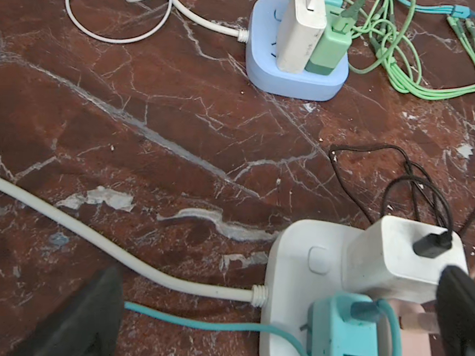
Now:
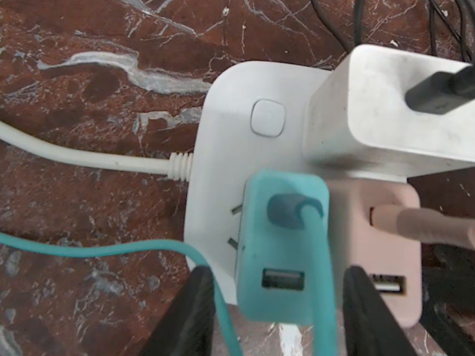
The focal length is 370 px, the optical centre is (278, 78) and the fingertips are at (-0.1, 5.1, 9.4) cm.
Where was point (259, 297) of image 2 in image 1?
out of view
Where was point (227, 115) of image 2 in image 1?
[292, 257]
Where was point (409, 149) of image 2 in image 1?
[419, 279]
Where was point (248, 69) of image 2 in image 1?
[304, 225]
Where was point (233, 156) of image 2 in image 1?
[298, 288]
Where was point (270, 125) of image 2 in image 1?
[321, 265]
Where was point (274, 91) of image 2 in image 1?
[322, 241]
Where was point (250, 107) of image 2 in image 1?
[307, 252]
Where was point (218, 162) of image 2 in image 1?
[289, 292]
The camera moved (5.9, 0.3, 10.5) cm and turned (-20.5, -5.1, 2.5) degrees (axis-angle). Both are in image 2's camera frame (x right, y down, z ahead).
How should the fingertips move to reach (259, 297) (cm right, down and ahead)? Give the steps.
Same point in image 1: out of view, so can't triangulate
Estimated depth ~ 10.7 cm
Right of the camera ~ -0.5 cm
Down from the camera ~ 5.9 cm
Offset = (right, down, depth) - fingertips = (-0.5, 5.9, 10.7) - (-0.1, 5.1, 9.4) = (-0.4, 0.8, 1.3) cm
If I closed now, would that point be between the fingertips? maybe
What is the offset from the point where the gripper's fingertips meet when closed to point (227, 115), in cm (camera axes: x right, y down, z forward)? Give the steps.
Same point in image 1: (292, 257)
Lens distortion: small
Without the rotation = (292, 257) rotated by (20.5, 5.1, -2.5) degrees = (327, 112)
Disparity in x = 327 - 227 = 100 px
Pixels from centre = 327 - 278 = 49 px
Depth = (focal length * move right - pixels from centre * move ahead) / disparity = (370 * 5.9 - 49 * 10.5) / 100 = (2183 - 514.5) / 100 = 1668.5 / 100 = 16.7 cm
Right of the camera ~ -2.3 cm
Down from the camera ~ 1.5 cm
Offset = (right, down, depth) - fingertips = (-2.3, 1.5, 16.7) - (-0.1, 5.1, 9.4) = (-2.2, -3.6, 7.3) cm
If I closed now, would that point be between the fingertips? no
